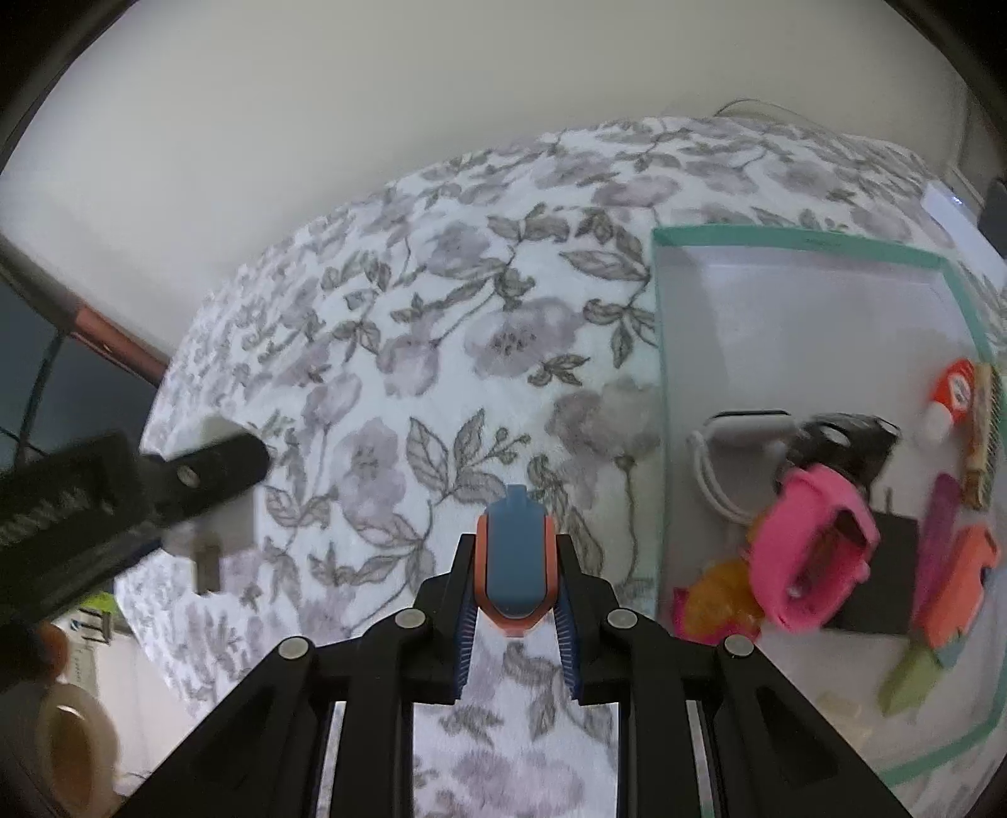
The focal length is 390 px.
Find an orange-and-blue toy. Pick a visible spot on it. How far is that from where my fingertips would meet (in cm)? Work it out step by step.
Where the fingertips would meet: at (513, 550), depth ≈ 12.9 cm
Orange-and-blue toy: at (515, 567), depth ≈ 10.0 cm
Forward = object depth - fingertip depth = 10.0 - 12.9 = -2.9 cm
Right of the fingertips ≈ 0.0 cm
Down from the fingertips ≈ -0.3 cm
Straight-line distance = √(forward² + right² + down²) = √((-2.9)² + 0.0² + (-0.3)²) = 2.9 cm
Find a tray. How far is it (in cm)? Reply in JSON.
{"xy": [781, 243], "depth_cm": 16.8}
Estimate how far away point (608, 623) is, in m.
0.074
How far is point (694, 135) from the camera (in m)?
0.253
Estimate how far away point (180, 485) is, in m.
0.073
